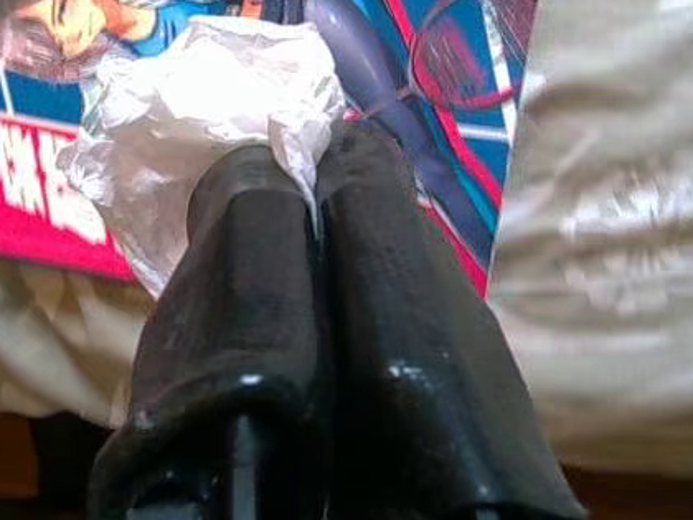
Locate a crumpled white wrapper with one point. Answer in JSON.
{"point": [190, 111]}

